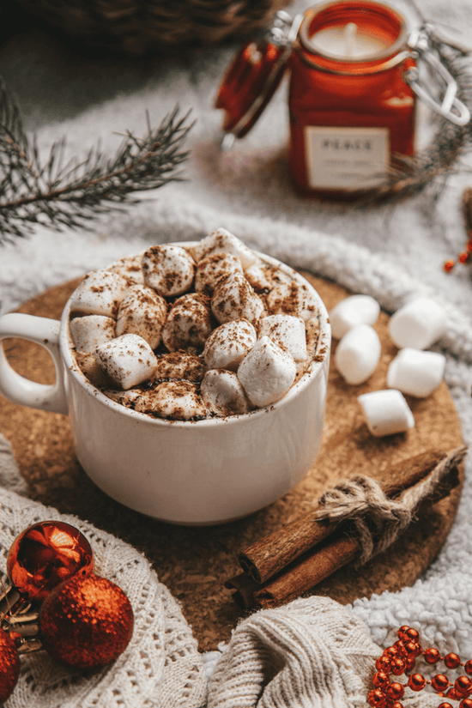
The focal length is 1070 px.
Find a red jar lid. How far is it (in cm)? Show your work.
Pixel: (251, 84)
Edge pixels: (226, 131), (272, 44)
Size in the image = √((272 - 226)² + (131 - 44)²) = 98 px
Physical size ≈ 5.5 cm
Depth = focal length · physical size / size in the image = 1070 · 5.5 / 98 = 60.1 cm
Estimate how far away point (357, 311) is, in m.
0.492
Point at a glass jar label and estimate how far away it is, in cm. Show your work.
Pixel: (346, 157)
Edge pixels: (305, 157), (389, 157)
Size in the image = 389 - 305 = 84 px
Physical size ≈ 4.5 cm
Depth = focal length · physical size / size in the image = 1070 · 4.5 / 84 = 57.3 cm
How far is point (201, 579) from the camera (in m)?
0.404
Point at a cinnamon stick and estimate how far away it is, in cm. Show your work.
Pixel: (312, 565)
Edge pixels: (240, 605), (458, 481)
Size in the image = √((458 - 240)² + (605 - 481)²) = 251 px
Physical size ≈ 9.2 cm
Depth = focal length · physical size / size in the image = 1070 · 9.2 / 251 = 39.2 cm
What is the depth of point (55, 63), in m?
0.710
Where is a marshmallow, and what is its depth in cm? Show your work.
Pixel: (172, 402)
Edge pixels: (136, 401), (202, 402)
Size in the image = √((202 - 136)² + (402 - 401)²) = 66 px
Physical size ≈ 2.3 cm
Depth = focal length · physical size / size in the image = 1070 · 2.3 / 66 = 37.3 cm
